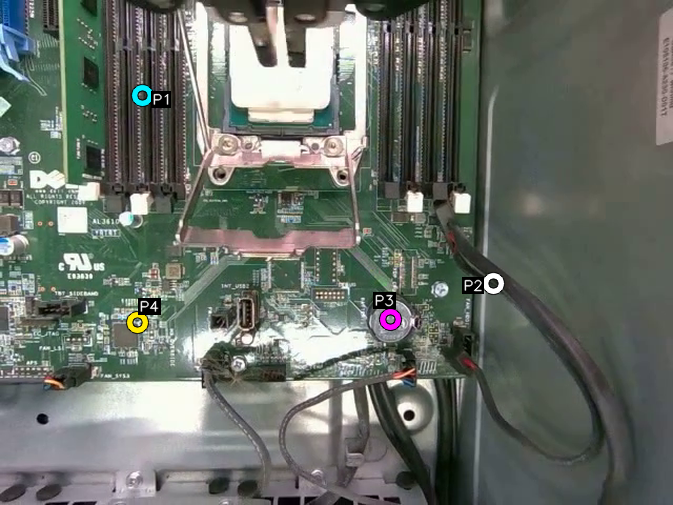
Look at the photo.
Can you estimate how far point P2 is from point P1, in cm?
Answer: 16.9 centimeters.
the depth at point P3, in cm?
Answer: 18.7 centimeters.
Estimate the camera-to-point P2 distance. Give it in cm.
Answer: 13.8 centimeters.
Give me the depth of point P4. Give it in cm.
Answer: 19.3 centimeters.
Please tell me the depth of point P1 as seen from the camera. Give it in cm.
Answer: 18.8 centimeters.
